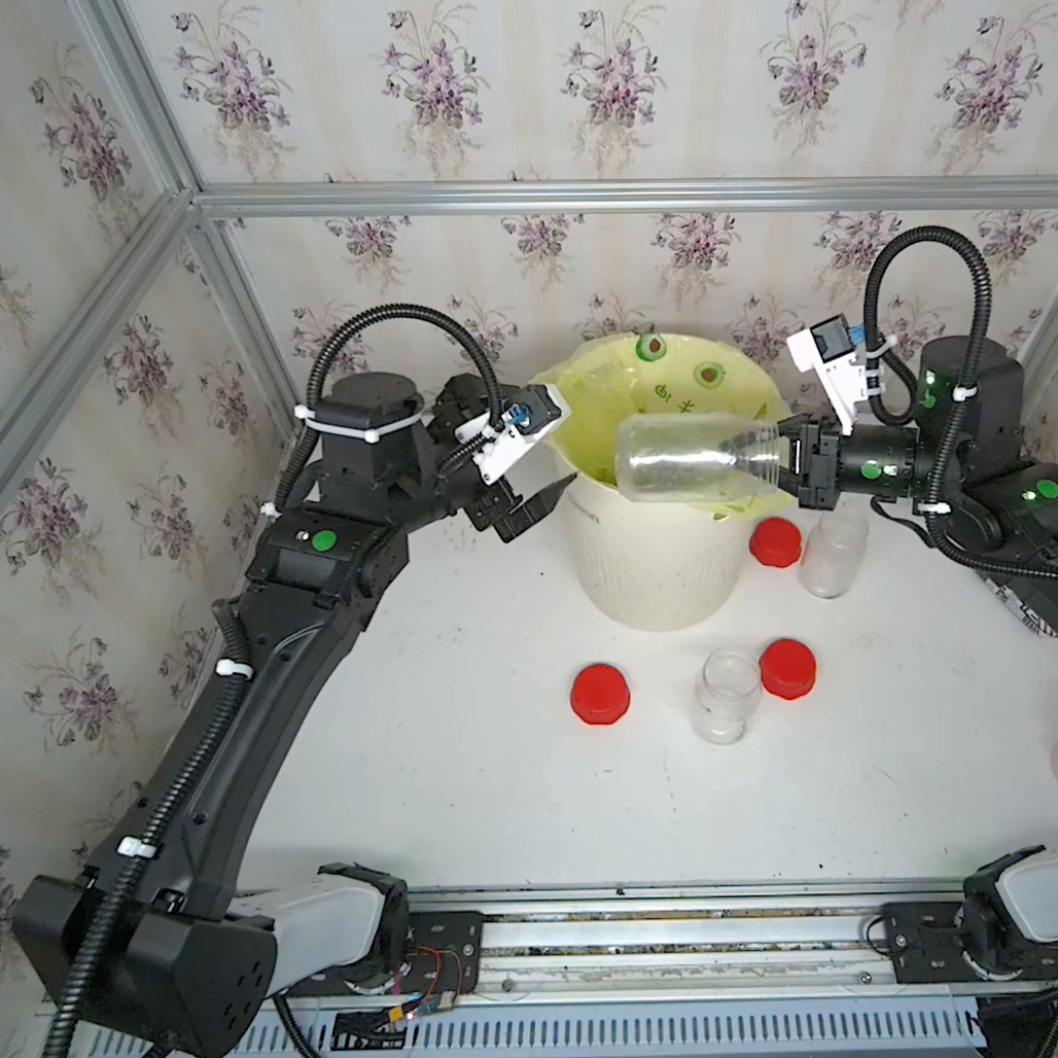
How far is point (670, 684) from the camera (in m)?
0.933
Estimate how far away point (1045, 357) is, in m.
1.175
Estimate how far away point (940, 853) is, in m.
0.810
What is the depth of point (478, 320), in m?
1.141
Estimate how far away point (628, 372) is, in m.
0.918
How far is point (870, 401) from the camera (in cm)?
60.2
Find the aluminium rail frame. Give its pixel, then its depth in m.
(720, 965), 0.742 m
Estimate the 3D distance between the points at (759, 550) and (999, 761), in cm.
38.5
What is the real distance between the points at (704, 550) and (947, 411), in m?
0.382
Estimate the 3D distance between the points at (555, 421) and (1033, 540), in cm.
34.7
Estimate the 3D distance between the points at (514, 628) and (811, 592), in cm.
40.5
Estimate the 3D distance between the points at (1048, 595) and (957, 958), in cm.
46.7
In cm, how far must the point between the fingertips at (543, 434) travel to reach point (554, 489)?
7.7
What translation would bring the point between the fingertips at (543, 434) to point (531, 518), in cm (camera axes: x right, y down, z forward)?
-0.2, 7.5, -6.5
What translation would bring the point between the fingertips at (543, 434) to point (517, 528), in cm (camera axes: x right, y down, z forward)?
-1.7, 8.5, -5.1
